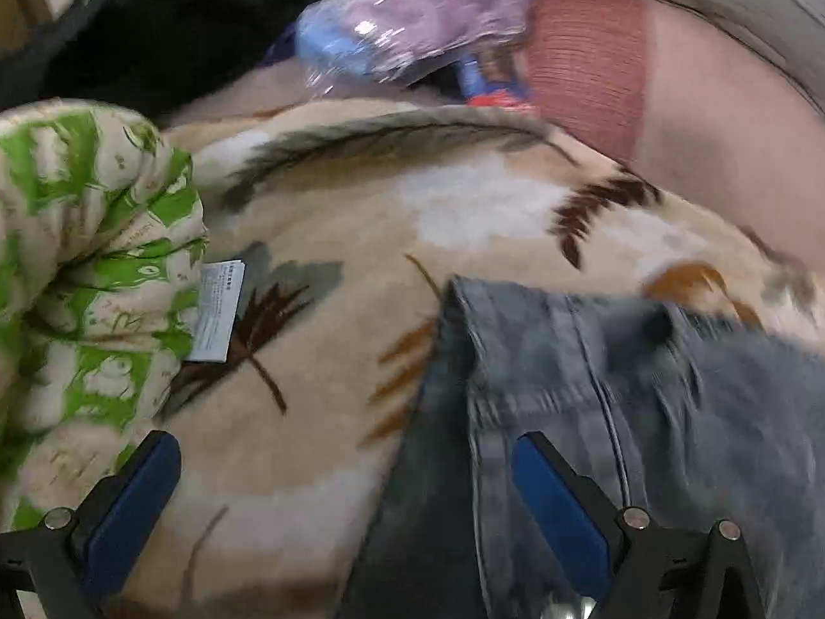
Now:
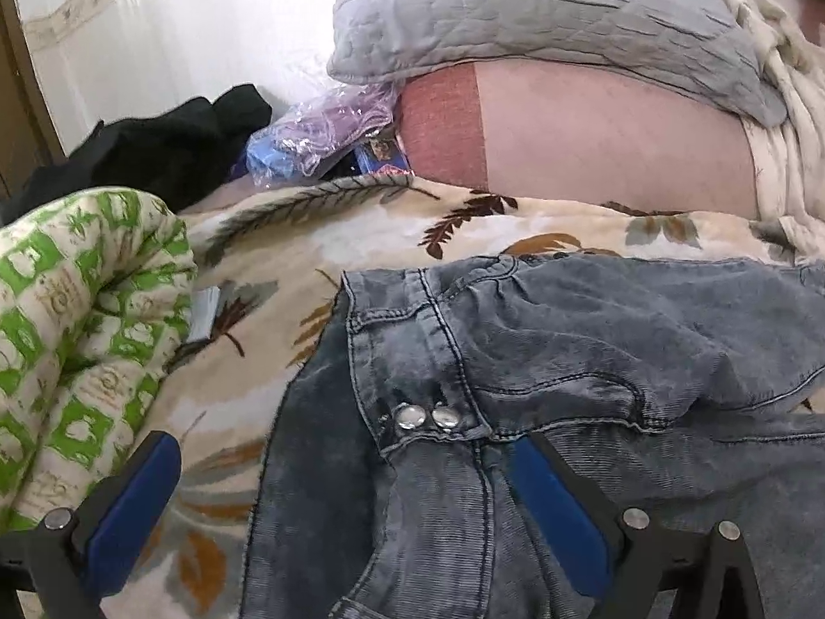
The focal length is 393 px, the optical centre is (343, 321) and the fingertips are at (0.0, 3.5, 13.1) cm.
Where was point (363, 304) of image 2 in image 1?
[498, 373]
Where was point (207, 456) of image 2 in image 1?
[235, 589]
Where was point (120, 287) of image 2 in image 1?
[74, 281]
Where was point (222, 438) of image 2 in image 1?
[258, 564]
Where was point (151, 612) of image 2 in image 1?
out of view
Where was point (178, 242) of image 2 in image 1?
[176, 194]
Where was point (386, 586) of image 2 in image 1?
out of view
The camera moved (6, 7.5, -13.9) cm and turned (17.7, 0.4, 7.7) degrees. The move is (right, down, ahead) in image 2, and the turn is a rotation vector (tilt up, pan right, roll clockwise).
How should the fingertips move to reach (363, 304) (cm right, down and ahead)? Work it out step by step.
In image 1: (498, 373)
Lens distortion: small
With the camera's turn undone = (498, 373) rotated by (-17.7, -0.4, -7.7) degrees = (523, 481)
Shift in y = 481 - 304 = 177 px
Pixels from centre = 481 - 321 = 160 px
Depth = (focal length * move down - pixels from centre * move ahead) / shift = (393 * 7.5 - 160 * (-13.9)) / 177 = (2947.5 - (-2224)) / 177 = 5171.5 / 177 = 29.2 cm
Right of the camera = (x - centre x) * depth / focal length = (363 - 343) * 29.2 / 393 = 1.5 cm
Down from the camera = (y - centre y) * depth / focal length = (304 - 321) * 29.2 / 393 = -1.3 cm
Offset = (right, down, depth) - fingertips = (1.5, -1.3, 29.2) - (0.0, 3.5, 13.1) = (1.5, -4.8, 16.1) cm
Between the fingers? no
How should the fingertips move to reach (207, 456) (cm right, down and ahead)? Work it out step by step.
In image 1: (235, 589)
Lens distortion: too large to triangulate
Estimated depth: about 23.8 cm
Right of the camera: about -9.0 cm
Down from the camera: about 8.9 cm
Offset = (right, down, depth) - fingertips = (-9.0, 8.9, 23.8) - (0.0, 3.5, 13.1) = (-9.0, 5.4, 10.7) cm
Between the fingers? no
